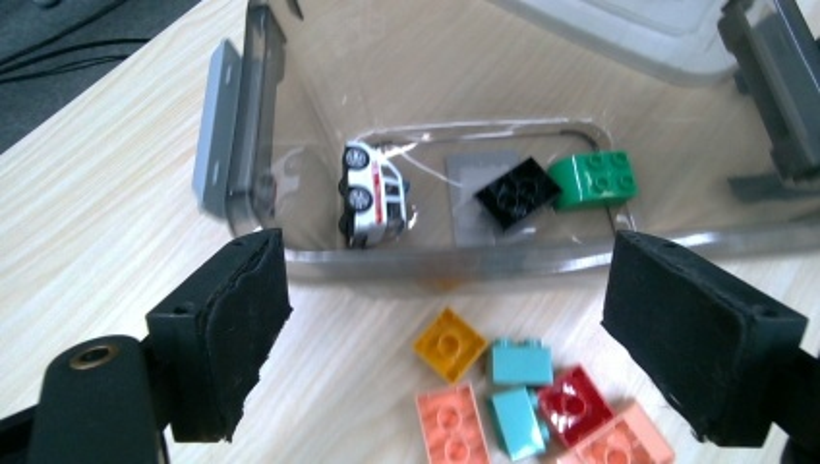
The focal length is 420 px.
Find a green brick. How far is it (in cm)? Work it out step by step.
Location: (592, 176)
Edges: (558, 183), (633, 175)
Size in the image = sqrt((633 - 558)^2 + (183 - 175)^2) = 75 px
Actual size ≈ 4.7 cm
Depth = focal length * actual size / size in the image = 420 * 4.7 / 75 = 26.3 cm
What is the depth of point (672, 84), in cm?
32.2
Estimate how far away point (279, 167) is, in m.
0.19
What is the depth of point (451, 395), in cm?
23.1
